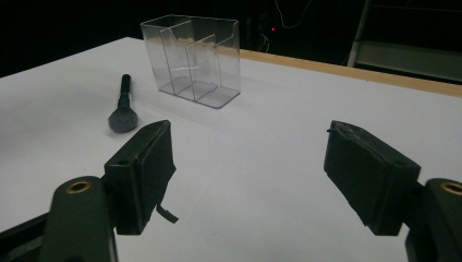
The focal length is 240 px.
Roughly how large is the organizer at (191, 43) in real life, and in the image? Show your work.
Real span ≈ 11.9 cm
Edge pixels: (190, 16), (190, 99)
Span in pixels = 99 - 16 = 83 px
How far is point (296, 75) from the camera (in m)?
0.392
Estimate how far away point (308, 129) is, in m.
0.276
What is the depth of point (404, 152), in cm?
23.5
